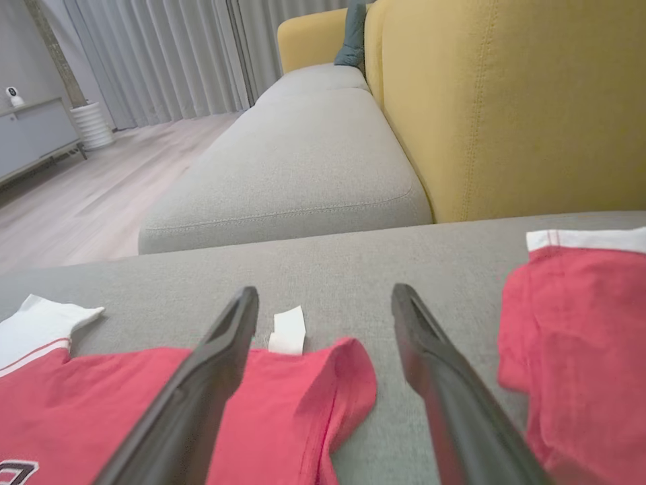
Question: For this image, is the camera closer to the surface at [1, 277] or not, when compared with the surface at [252, 50]? Yes or no?
Answer: Yes.

Question: Does the surface at [389, 252] appear deeper in the image than the surface at [46, 87]? Yes or no?
Answer: No.

Question: Which sits in front relative to the camera, the surface at [99, 403] or the surface at [551, 316]?
Answer: The surface at [551, 316].

